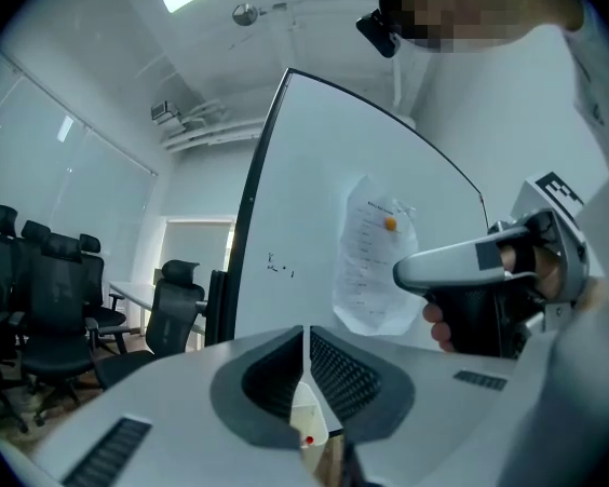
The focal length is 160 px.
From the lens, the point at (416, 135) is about 18.5 in away.
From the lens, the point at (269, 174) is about 10.3 in away.
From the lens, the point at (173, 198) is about 81.0 in away.
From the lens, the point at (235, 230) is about 9.1 in away.
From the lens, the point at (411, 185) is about 15.2 in away.
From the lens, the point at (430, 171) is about 17.6 in away.
